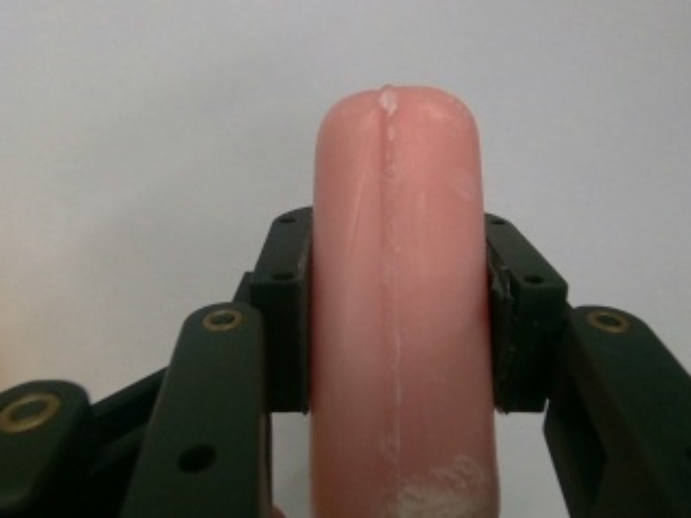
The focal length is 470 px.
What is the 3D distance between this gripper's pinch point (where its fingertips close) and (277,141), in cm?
11.2

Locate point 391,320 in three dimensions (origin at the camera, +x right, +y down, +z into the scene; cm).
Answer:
(0.7, 0.9, 6.9)

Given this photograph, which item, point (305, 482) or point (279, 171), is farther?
point (279, 171)

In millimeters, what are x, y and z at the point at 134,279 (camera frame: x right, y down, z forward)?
(-79, 8, 179)

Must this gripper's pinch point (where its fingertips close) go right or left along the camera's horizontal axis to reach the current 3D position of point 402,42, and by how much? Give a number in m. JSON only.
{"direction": "right", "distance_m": 0.020}

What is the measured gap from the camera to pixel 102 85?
204 mm

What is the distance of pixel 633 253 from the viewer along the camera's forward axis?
0.20 metres

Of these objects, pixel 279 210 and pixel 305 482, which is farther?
pixel 279 210

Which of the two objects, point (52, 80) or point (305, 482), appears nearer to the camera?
point (305, 482)

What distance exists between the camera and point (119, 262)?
0.18 meters

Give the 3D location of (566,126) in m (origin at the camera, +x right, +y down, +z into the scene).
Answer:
(0.104, -0.063, 0.217)

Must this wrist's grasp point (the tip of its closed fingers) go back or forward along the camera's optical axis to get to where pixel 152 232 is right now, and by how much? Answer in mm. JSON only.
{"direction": "forward", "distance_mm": 77}

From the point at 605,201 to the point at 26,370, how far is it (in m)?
0.24

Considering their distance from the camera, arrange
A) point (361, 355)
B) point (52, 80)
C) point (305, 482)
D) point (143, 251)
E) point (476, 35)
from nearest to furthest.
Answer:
1. point (361, 355)
2. point (305, 482)
3. point (143, 251)
4. point (52, 80)
5. point (476, 35)

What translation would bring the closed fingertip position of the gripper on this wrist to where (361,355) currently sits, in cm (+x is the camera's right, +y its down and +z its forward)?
(-0.5, 1.9, -3.8)

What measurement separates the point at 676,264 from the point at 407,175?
0.613 ft

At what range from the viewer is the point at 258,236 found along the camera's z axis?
7.40 inches

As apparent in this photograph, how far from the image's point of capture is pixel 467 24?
0.23 m

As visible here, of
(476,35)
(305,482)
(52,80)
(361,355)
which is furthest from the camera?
(476,35)

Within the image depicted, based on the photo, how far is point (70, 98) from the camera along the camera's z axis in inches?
7.91

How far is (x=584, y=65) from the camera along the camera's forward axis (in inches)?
9.02

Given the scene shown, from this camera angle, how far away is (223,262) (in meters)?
0.18

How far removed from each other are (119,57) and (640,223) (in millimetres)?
243

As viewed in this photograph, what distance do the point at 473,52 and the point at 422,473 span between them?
8.43 inches

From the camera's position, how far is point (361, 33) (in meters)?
0.23

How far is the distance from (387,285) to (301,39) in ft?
0.61

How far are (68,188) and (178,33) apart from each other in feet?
0.29
